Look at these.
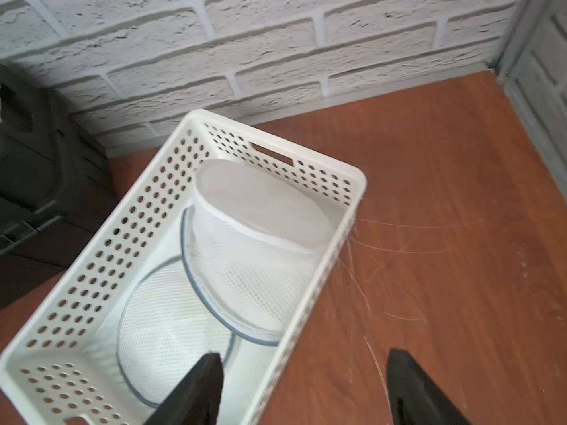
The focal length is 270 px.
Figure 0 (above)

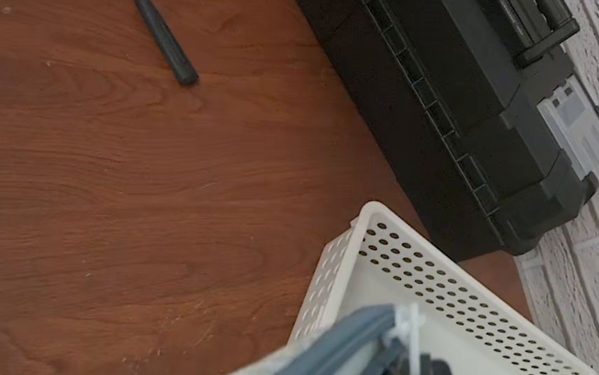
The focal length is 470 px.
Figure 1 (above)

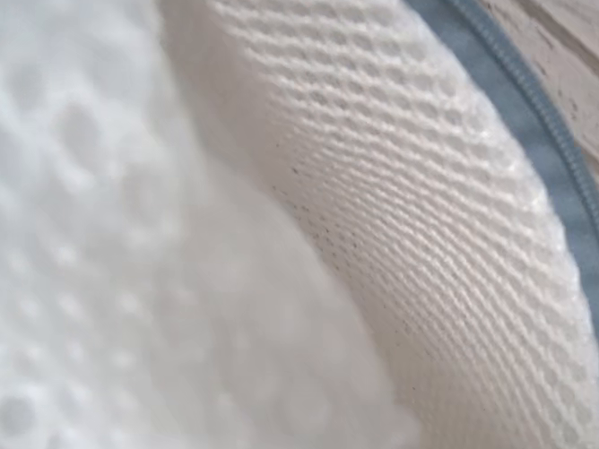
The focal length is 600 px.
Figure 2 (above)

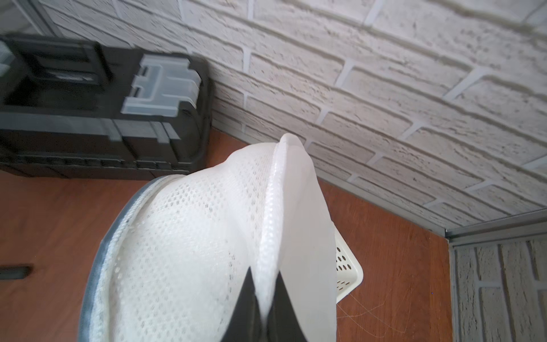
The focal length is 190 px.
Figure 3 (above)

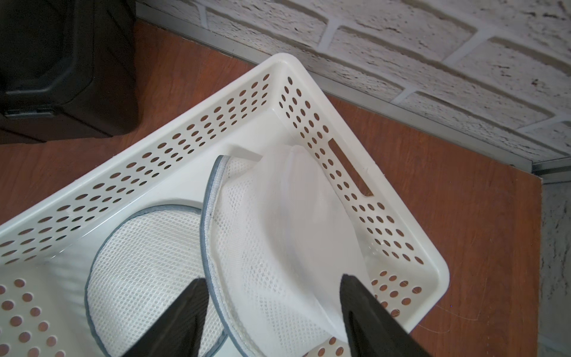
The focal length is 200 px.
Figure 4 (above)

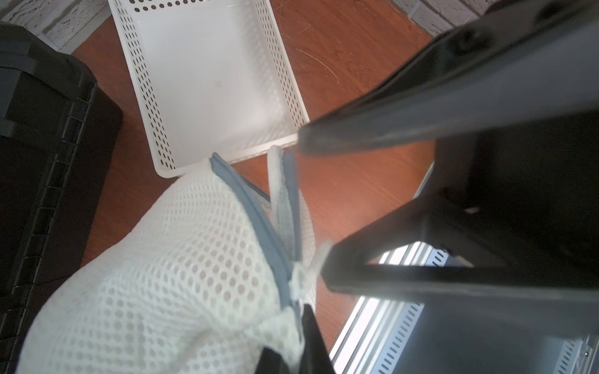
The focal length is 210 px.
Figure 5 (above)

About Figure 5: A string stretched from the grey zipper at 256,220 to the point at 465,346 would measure 59.3 centimeters.
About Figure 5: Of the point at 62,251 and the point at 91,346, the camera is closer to the point at 91,346.
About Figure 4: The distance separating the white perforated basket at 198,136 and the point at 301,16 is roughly 18.1 centimeters.
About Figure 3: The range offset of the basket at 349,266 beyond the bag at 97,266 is 24.6 centimeters.
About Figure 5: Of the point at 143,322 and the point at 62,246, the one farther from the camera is the point at 62,246.
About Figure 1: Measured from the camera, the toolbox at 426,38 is 43.9 centimeters away.
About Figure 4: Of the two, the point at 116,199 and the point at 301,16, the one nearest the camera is the point at 116,199.
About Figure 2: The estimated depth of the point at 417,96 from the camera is 10.5 centimeters.
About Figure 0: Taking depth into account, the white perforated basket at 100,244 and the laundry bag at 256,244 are 19.6 centimeters apart.
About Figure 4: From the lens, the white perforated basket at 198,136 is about 21.0 centimeters away.
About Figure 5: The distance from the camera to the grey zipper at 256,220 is 8.4 centimeters.
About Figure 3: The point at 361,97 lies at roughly 32.4 centimeters from the camera.
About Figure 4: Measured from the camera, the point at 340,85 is 31.1 centimeters away.
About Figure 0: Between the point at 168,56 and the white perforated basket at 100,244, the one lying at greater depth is the point at 168,56.
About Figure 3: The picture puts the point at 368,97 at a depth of 31.7 centimeters.
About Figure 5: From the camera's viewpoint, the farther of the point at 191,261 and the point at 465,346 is the point at 465,346.
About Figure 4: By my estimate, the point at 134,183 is 20.4 centimeters from the camera.
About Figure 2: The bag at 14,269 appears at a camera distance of 5.2 centimeters.
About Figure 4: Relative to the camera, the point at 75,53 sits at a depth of 14.3 centimeters.
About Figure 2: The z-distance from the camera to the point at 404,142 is 11.0 centimeters.
